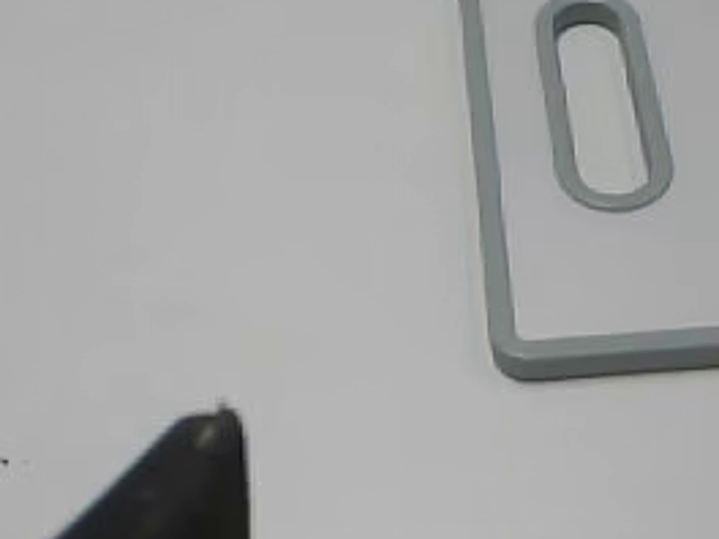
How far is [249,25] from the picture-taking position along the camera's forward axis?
0.537 metres

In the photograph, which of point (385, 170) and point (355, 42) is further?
point (355, 42)

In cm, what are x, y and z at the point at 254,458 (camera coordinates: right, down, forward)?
(-3.1, 5.6, 41.1)

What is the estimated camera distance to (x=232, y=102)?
1.672 ft

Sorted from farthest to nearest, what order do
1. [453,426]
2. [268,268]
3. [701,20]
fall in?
[701,20] → [268,268] → [453,426]

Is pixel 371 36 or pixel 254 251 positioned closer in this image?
pixel 254 251

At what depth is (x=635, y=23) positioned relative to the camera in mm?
503

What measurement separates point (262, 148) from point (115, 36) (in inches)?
3.70

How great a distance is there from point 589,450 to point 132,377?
5.77 inches

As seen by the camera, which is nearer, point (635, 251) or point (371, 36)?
point (635, 251)

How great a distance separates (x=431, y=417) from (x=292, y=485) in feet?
0.151

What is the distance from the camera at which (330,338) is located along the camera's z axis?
435mm

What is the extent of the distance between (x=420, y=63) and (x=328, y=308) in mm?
118

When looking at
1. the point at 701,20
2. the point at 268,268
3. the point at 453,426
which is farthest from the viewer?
the point at 701,20

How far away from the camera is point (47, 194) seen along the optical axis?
49.1 cm

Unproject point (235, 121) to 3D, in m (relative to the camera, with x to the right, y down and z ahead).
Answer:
(-0.046, -0.056, 0.503)

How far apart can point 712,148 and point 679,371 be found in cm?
9.1

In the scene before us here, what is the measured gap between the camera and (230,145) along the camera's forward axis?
495 millimetres

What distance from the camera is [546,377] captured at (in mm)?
415

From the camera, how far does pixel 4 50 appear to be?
546 mm

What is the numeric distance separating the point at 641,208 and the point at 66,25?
0.251 m

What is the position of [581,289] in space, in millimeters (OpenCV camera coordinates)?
(72, 7, 429)

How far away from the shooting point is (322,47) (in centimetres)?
52.3
